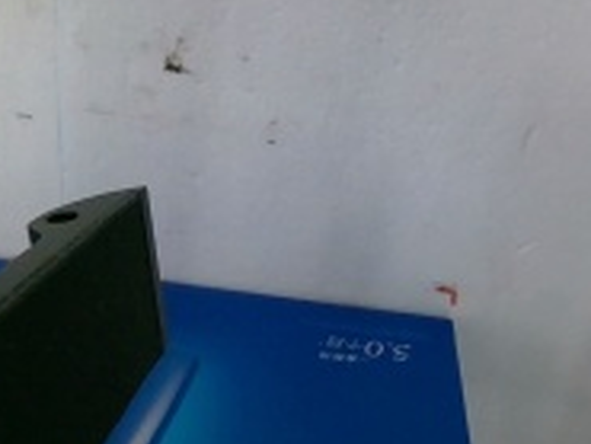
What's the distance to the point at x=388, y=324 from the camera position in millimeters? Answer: 275 mm
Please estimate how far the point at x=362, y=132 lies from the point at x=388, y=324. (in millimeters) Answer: 77 mm
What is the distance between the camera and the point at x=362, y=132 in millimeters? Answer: 257 mm
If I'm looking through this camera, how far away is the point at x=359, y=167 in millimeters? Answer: 263 mm
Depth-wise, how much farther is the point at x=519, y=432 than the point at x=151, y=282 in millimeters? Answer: 202 mm
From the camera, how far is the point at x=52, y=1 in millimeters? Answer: 253 mm
